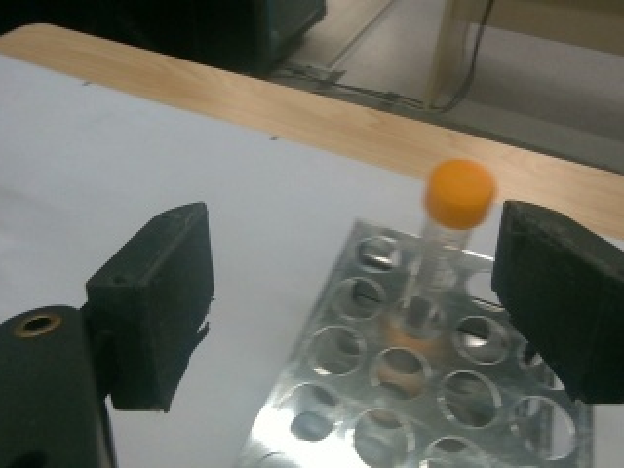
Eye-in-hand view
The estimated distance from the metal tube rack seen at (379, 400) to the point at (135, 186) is 9.7 inches.
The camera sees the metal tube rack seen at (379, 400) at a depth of 5.5 inches.
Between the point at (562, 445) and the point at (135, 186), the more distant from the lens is the point at (135, 186).
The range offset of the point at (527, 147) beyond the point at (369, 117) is 41.5 inches.
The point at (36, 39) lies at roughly 19.6 inches from the camera.
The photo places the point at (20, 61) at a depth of 16.8 inches.
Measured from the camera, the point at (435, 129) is 15.4 inches away.
